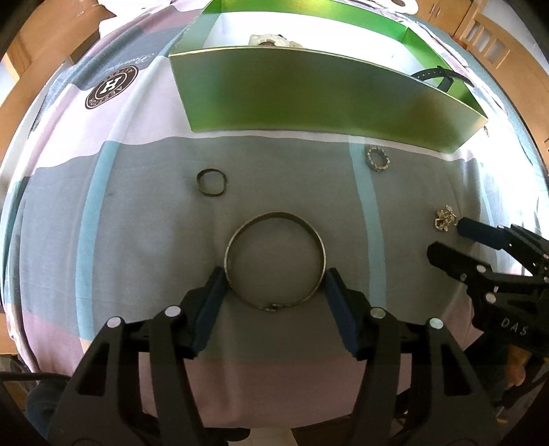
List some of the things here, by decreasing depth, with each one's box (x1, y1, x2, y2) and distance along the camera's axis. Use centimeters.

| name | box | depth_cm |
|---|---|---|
| dark metal ring | [365, 146, 390, 172] | 14.9 |
| cream jewelry piece | [434, 205, 457, 232] | 14.1 |
| green box | [169, 0, 487, 153] | 11.0 |

